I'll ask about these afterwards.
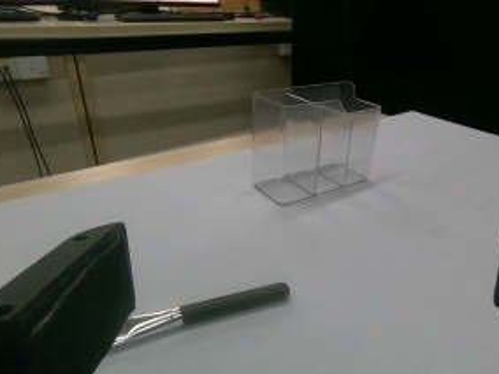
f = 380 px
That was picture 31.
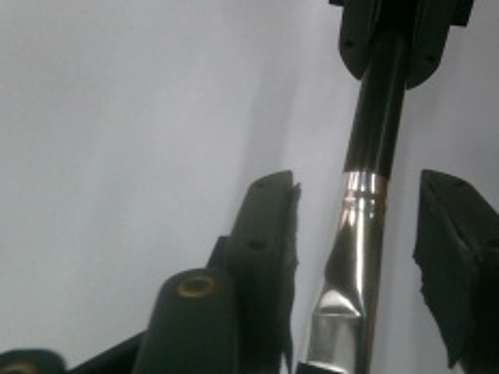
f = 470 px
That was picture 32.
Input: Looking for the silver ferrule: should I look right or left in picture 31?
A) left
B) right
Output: A) left
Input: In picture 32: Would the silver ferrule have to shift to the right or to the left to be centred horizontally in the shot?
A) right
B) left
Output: B) left
